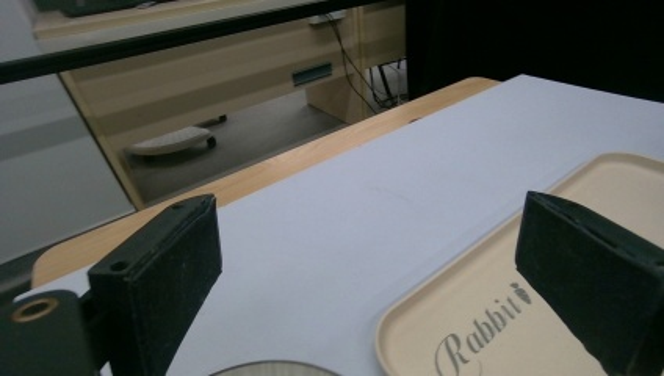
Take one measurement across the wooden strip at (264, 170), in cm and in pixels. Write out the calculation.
Actual size ≈ 77.9 cm
Endpoints: (32, 272), (479, 76)
Apparent size = sqrt((479 - 32)^2 + (272 - 76)^2) = 488 px
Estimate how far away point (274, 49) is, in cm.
136.9
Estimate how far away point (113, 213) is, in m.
1.284
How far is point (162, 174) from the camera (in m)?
1.657
